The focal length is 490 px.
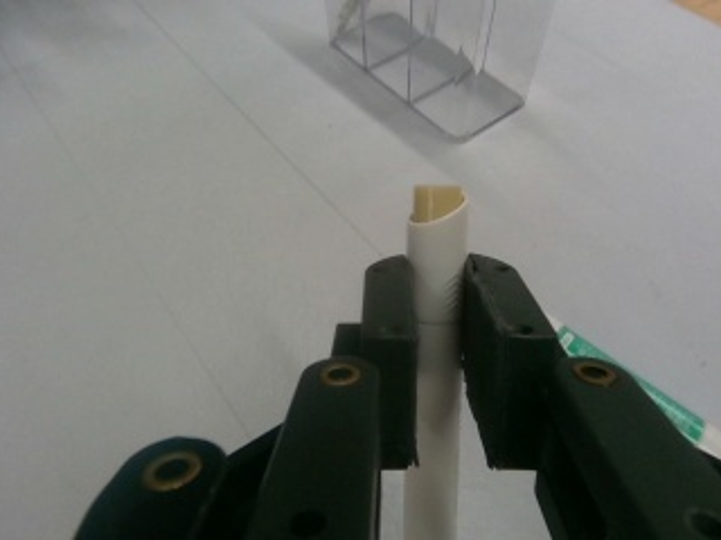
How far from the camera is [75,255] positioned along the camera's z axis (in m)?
0.243

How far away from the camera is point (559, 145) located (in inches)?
10.42

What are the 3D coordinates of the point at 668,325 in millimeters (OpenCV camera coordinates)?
(136, 24, 206)

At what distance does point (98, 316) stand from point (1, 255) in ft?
0.215

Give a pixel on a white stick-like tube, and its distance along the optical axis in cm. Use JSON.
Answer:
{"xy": [438, 230], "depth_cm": 9.1}

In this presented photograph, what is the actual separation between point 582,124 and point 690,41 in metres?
0.121

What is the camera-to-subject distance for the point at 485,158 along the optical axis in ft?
0.860

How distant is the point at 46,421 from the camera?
201 mm

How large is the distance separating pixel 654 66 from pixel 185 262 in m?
0.304

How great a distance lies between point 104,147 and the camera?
281mm

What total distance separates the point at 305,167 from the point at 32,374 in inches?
6.11

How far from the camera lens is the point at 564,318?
210 mm

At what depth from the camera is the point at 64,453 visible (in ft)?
0.636

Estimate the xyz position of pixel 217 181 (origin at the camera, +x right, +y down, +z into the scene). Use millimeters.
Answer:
(-75, -47, 263)

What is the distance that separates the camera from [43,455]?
0.194 metres

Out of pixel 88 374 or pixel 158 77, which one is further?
pixel 158 77

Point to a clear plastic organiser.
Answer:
(435,57)

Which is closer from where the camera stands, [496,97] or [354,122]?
[496,97]
